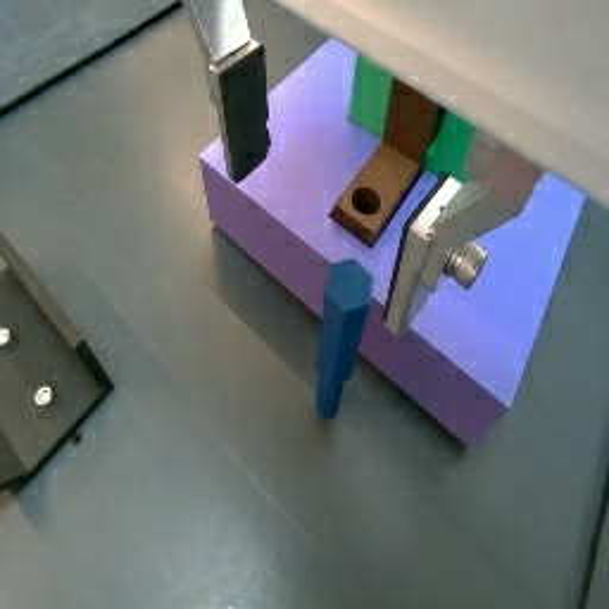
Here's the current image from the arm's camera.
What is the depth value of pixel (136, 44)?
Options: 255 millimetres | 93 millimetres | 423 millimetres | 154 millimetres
423 millimetres
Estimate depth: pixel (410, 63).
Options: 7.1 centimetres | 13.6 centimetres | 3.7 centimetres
7.1 centimetres
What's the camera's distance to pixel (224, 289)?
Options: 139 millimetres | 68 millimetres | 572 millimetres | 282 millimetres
282 millimetres
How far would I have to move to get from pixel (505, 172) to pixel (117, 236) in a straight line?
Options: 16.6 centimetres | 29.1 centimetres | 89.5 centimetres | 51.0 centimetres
29.1 centimetres
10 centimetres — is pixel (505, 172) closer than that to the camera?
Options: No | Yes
Yes
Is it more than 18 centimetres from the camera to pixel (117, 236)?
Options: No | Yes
Yes
